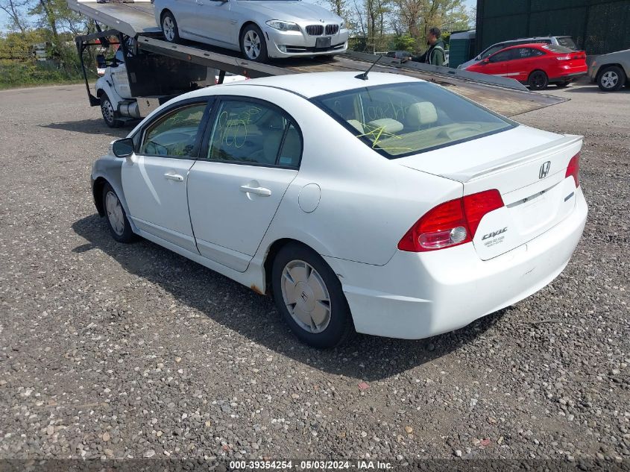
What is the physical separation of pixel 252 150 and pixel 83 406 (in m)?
1.90

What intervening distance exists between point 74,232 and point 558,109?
38.1ft

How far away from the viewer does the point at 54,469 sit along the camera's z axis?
2.57 meters

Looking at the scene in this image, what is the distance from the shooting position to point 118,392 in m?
3.11

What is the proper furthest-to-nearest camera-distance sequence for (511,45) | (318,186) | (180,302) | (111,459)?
(511,45) → (180,302) → (318,186) → (111,459)

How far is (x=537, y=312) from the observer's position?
369 cm

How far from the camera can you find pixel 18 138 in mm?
13211

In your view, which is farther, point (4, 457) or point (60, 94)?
point (60, 94)

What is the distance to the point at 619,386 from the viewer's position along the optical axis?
290cm

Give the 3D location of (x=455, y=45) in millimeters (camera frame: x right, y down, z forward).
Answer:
(7209, -9778, 27188)

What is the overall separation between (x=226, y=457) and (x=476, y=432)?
125 cm

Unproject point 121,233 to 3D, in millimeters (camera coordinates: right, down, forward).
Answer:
(-1978, -23, 5395)

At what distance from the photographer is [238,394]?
9.98 feet

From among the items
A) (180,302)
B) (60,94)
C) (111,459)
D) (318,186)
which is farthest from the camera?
(60,94)

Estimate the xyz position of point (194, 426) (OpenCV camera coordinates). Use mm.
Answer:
(-636, 1011, 2801)

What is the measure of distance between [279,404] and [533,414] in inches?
53.0

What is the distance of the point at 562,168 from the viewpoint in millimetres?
3211

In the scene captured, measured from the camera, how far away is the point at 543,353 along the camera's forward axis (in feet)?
10.6

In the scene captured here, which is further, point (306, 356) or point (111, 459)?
point (306, 356)

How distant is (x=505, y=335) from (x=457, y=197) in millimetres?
1294

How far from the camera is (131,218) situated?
16.6 ft

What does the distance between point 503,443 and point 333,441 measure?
830 millimetres

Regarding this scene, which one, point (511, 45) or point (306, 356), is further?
point (511, 45)
